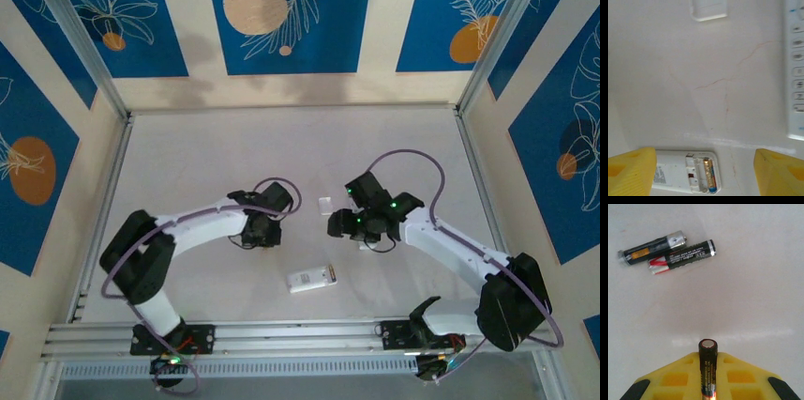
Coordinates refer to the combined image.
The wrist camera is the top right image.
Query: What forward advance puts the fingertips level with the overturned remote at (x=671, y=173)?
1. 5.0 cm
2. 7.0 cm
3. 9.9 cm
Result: 2.
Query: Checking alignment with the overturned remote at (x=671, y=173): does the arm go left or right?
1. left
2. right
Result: 1.
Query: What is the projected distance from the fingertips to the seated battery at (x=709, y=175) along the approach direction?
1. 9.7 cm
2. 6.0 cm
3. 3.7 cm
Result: 2.
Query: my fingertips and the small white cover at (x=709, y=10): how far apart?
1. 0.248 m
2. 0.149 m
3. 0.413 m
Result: 2.
